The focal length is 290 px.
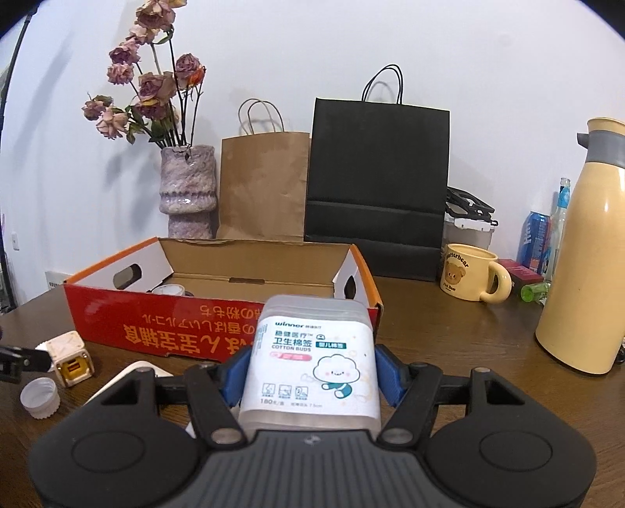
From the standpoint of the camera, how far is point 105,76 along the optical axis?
580mm

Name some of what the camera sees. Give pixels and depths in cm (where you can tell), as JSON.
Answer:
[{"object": "red cardboard box", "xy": [164, 332], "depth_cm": 24.2}, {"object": "yellow bear mug", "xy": [471, 278], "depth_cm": 42.8}, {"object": "tall cream thermos", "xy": [586, 285]}, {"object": "black paper bag", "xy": [377, 176], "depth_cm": 48.9}, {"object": "clear cotton-bud box", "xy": [313, 362]}, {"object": "brown paper bag", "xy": [264, 186], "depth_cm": 57.1}]

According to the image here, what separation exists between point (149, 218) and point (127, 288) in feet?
1.550

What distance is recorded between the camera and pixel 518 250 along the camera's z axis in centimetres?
58.3

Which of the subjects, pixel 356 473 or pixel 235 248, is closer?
pixel 356 473

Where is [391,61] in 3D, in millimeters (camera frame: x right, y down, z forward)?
(175, -492, 492)

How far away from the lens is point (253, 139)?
22.07 inches

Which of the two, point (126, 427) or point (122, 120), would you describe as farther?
point (122, 120)

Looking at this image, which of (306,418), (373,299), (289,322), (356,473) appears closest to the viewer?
(356,473)

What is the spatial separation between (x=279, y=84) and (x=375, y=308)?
1.927ft

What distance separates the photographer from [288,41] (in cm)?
50.7

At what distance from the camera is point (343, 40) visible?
0.490 metres

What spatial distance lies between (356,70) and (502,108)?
0.352 m

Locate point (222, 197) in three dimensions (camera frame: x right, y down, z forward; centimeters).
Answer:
(-20.6, -19.1, 61.9)

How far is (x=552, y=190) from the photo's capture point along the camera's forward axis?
0.514 metres

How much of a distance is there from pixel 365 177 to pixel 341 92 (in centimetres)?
23.5

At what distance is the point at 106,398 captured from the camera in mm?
61

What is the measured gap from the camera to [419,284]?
50.9 cm
